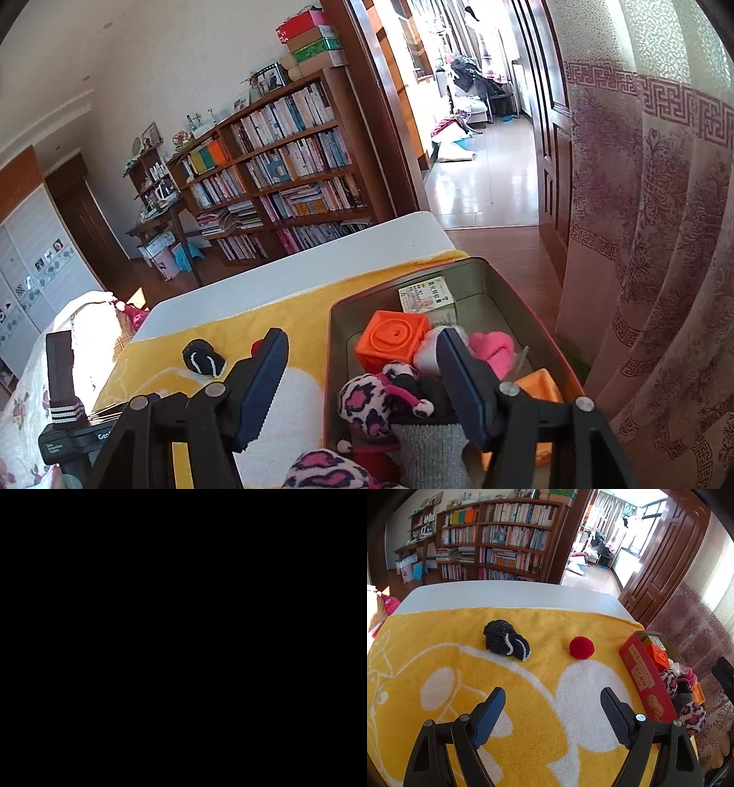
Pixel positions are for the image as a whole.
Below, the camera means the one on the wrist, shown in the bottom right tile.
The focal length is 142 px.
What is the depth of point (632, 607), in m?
1.134
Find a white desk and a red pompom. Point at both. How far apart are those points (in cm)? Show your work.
White desk: at (505, 594), depth ~ 33.1 cm
Red pompom: at (582, 647), depth ~ 22.7 cm
Gap in the image plane ~ 22.1 cm
Depth gap = 33.1 - 22.7 = 10.4 cm
Total distance = sqrt(gap in the image plane**2 + depth gap**2) = sqrt(22.1**2 + 10.4**2) = 24.4 cm
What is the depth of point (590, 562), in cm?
339.0
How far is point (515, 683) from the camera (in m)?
0.189
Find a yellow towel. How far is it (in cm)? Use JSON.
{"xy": [459, 649], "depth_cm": 19.6}
